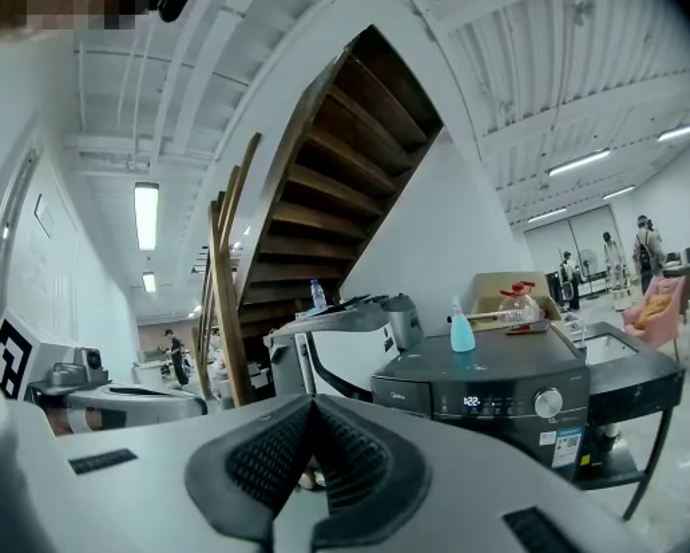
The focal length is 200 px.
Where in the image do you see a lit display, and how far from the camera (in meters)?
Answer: 470,401, 0.41 m
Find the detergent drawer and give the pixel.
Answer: 407,406
